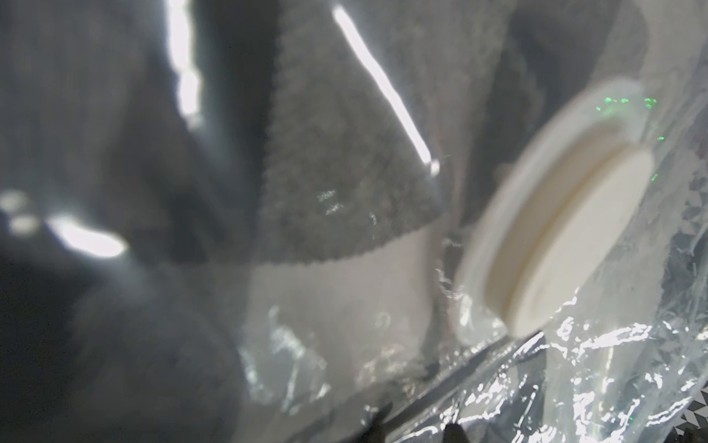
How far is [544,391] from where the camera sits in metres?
0.140

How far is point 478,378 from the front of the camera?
10.7 cm

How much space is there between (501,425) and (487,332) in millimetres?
49

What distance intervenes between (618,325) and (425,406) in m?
0.127

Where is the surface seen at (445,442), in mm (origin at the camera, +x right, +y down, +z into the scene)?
(21, 47, 82)

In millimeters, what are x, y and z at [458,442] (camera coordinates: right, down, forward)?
(24, 46, 81)

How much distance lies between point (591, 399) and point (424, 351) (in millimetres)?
138

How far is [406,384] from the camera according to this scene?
88 mm

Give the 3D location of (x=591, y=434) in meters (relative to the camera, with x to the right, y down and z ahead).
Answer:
(0.122, 0.101, 0.180)

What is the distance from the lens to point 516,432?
135 millimetres

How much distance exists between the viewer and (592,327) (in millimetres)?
152

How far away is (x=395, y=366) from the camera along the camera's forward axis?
0.083 metres

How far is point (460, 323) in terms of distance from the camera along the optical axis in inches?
3.61

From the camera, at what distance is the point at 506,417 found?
0.419ft

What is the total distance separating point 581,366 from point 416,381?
109 mm

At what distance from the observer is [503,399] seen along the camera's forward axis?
122mm
